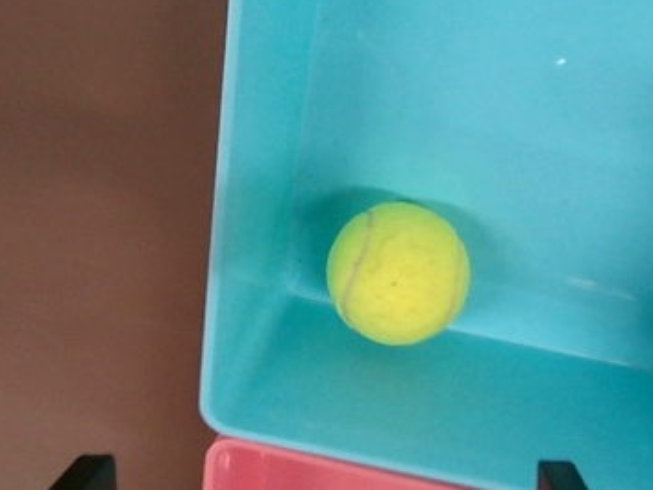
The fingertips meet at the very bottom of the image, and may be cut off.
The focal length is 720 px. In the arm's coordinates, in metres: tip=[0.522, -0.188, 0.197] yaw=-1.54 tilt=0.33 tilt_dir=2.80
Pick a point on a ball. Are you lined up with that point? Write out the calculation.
Ball: at (400, 274)
Spot straight below the gripper: (404, 167)
Offset right in the image: about 0.002 m
Offset up in the image: about -0.028 m
Image right, in the arm's axes = (cos(yaw), sin(yaw)) = (cos(-1.54), sin(-1.54)) = (0.031, -1.000)
Image up, in the arm's axes = (-sin(yaw), cos(yaw)) = (1.000, 0.031)
Move = offset right * image right + offset up * image up = 0.002 * (0.031, -1.000) + (-0.028) * (1.000, 0.031) = (-0.028, -0.003) m
Target = tip + move = (0.522, -0.188) + (-0.028, -0.003) = (0.494, -0.191) m
Length of the move = sqrt((-0.028)^2 + (-0.003)^2) = 0.028 m
Lined up (within 0.02 m)? 0.028 >= 0.02, so no
